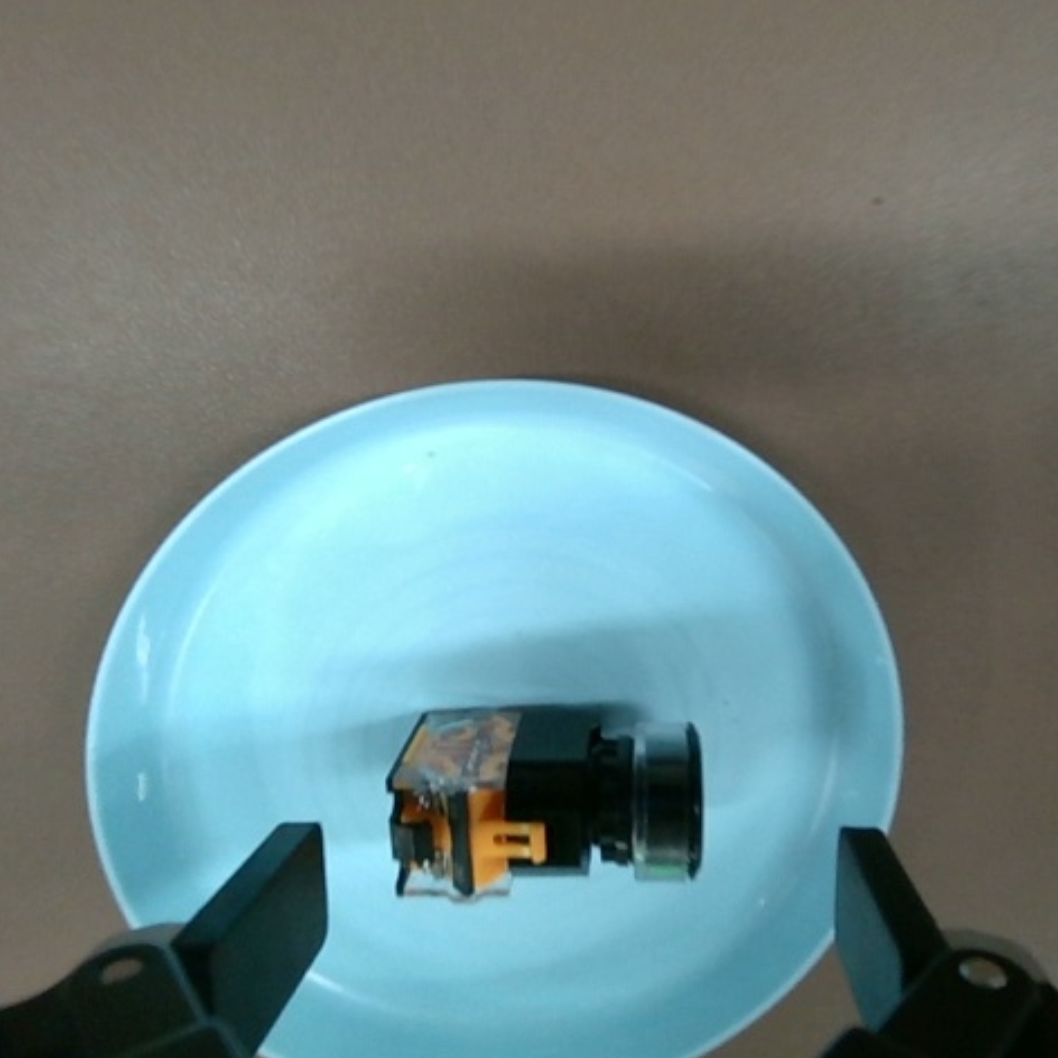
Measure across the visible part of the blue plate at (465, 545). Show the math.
Physical size ≈ 18.3 cm
Edges: (90, 727), (899, 727)
Size in the image = 899 − 90 = 809 px
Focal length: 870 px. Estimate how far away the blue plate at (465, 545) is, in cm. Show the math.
Distance = focal length × physical size ÷ size in the image = 870 × 18.3 ÷ 809 = 19.7 cm
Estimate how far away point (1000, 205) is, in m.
0.20
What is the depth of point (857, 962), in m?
0.14
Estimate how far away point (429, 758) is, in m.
0.19
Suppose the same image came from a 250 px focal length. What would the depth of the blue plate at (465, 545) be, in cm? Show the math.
Distance = focal length × physical size ÷ size in the image = 250 × 18.3 ÷ 809 = 5.7 cm
